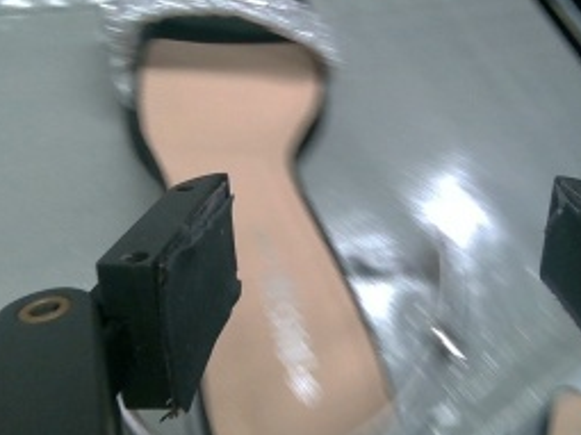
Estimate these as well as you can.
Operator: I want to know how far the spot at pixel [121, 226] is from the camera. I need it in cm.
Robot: 37.1 cm
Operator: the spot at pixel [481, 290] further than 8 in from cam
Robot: Yes
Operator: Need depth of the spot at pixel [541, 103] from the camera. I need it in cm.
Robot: 56.8 cm
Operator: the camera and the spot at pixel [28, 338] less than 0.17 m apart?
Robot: Yes
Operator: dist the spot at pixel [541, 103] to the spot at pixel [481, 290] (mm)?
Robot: 279 mm
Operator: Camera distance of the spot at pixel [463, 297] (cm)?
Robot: 42.5 cm
